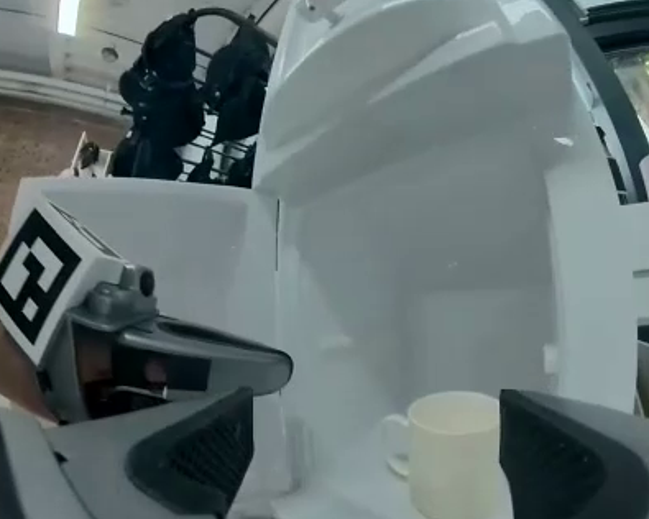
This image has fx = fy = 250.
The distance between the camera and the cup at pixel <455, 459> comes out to 13.1 centimeters.
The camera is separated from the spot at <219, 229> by 26.2 centimeters.
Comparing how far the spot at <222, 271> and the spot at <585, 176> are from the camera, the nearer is the spot at <585, 176>.
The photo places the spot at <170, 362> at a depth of 12.7 centimeters.
